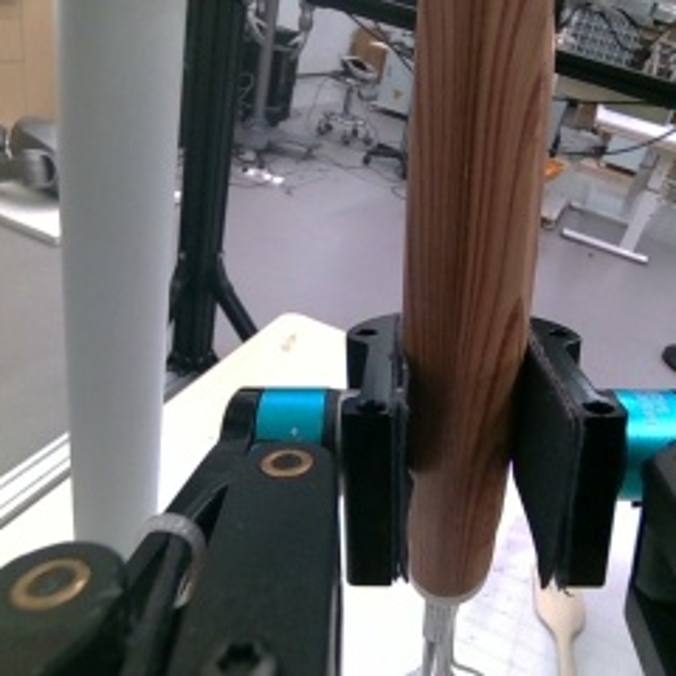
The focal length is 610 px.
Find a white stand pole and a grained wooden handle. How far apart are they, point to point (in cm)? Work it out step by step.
White stand pole: at (122, 35), depth ~ 8.8 cm
Grained wooden handle: at (483, 71), depth ~ 7.5 cm
Gap in the image plane ~ 5.2 cm
Depth gap = 8.8 - 7.5 = 1.3 cm
Distance = sqrt(gap in the image plane**2 + depth gap**2) = sqrt(5.2**2 + 1.3**2) = 5.4 cm
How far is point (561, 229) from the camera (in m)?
3.60
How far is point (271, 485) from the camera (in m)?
0.07
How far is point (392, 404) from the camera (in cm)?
7.9
